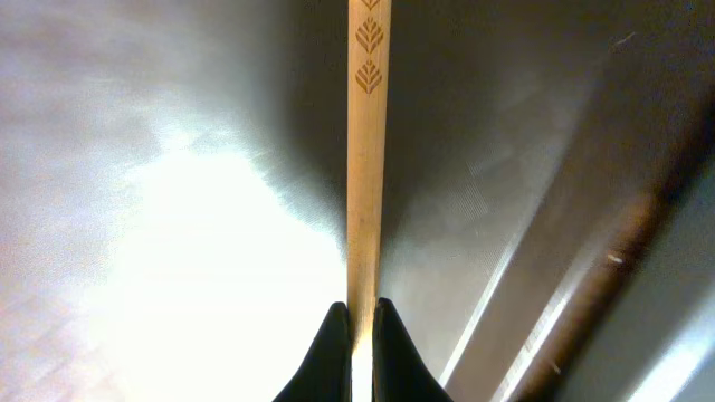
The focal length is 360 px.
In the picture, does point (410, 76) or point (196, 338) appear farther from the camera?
point (196, 338)

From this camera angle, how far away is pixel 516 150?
0.100m

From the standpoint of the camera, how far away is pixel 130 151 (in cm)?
9.5

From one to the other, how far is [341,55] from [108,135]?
0.208 feet

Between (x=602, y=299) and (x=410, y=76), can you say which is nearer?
(x=410, y=76)

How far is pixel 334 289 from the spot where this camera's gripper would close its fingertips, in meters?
0.024

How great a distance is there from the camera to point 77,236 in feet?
0.342

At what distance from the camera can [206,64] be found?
0.087m

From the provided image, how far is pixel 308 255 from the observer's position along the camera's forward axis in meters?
0.111

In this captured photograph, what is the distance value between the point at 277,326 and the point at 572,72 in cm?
11.5

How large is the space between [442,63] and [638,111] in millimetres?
55

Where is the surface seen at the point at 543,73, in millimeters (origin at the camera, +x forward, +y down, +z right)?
(91, -32, 48)

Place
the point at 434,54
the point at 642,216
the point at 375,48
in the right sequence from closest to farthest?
the point at 375,48
the point at 434,54
the point at 642,216

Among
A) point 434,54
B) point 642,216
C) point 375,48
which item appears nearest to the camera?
point 375,48

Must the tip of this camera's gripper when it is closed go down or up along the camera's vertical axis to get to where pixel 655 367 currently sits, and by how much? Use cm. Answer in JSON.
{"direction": "down", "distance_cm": 2.4}

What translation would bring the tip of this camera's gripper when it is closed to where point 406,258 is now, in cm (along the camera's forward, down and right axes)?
(1.8, -1.6, 1.6)

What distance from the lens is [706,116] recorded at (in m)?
0.097

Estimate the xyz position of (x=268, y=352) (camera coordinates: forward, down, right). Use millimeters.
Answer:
(127, 54, -30)

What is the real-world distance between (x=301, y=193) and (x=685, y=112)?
106 millimetres

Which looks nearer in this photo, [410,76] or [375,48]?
[375,48]

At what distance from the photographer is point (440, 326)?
0.410ft

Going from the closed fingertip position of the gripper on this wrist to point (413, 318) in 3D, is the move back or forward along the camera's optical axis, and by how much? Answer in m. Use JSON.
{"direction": "forward", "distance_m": 0.029}

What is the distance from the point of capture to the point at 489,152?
0.326 ft

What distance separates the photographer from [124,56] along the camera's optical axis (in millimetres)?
85

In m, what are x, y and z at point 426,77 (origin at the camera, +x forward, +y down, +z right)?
(0.091, -0.030, 0.018)

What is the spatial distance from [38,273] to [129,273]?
27mm
